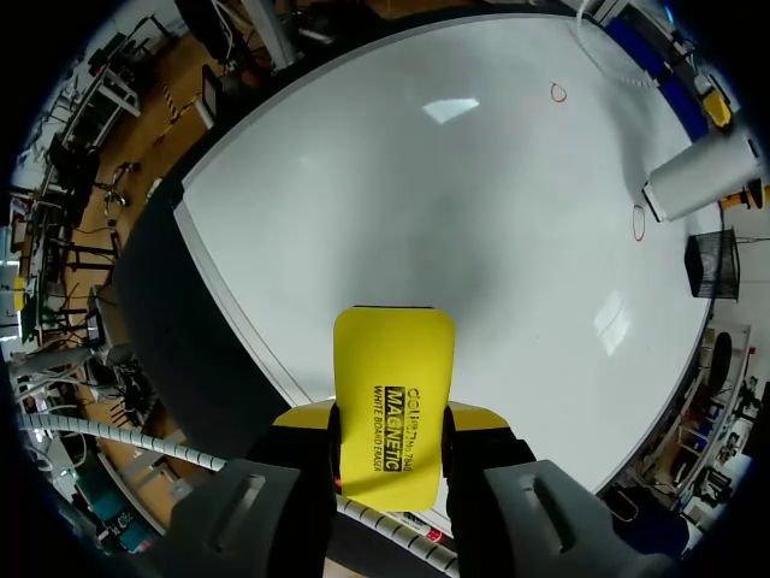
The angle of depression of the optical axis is 88 degrees.
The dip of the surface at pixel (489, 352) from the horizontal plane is 0 degrees.
